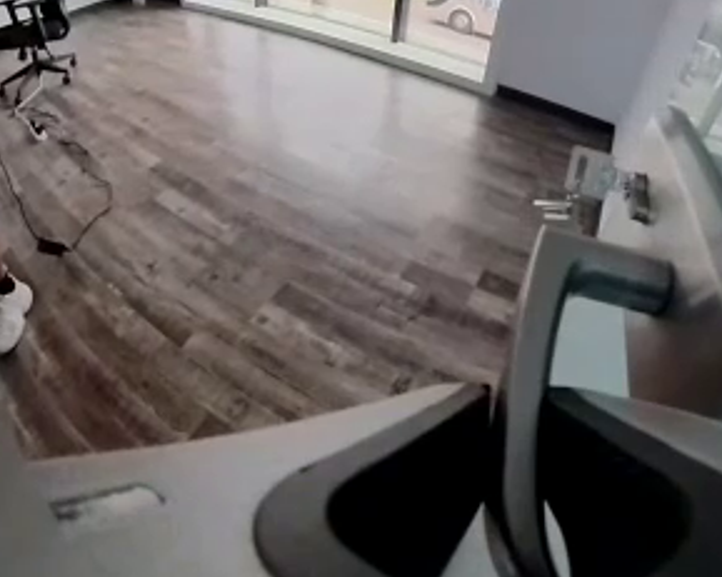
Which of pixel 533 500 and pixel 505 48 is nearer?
pixel 533 500

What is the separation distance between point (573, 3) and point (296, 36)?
2510 millimetres

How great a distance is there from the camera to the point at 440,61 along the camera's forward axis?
264.5 centimetres

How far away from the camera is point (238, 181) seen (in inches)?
71.18

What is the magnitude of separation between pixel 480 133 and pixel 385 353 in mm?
1571

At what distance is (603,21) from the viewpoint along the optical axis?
1.59 metres

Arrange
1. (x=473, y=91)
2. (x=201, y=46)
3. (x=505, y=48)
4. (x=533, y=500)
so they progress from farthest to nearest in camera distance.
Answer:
(x=201, y=46) → (x=473, y=91) → (x=505, y=48) → (x=533, y=500)

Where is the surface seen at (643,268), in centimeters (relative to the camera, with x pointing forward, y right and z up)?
(9.3, 8.4, 0.3)

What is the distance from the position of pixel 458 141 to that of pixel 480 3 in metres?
1.35

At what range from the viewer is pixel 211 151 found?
6.447 ft

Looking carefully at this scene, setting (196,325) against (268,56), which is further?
(268,56)

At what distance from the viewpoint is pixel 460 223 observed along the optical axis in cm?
159.9

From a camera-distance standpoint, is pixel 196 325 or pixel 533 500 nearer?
pixel 533 500

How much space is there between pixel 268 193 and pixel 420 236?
0.72 meters

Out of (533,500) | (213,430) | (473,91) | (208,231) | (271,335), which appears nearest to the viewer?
(533,500)

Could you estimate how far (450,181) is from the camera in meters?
1.80

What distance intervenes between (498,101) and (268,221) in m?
1.92

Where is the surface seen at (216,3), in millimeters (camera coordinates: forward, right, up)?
(3582, -1833, 2894)

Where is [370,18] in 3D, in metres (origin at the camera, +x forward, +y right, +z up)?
(2.928, -0.083, 2.363)

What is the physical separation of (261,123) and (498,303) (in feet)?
5.49

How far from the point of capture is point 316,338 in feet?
4.21

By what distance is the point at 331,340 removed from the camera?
127.5 cm

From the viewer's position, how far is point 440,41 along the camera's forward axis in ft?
8.85
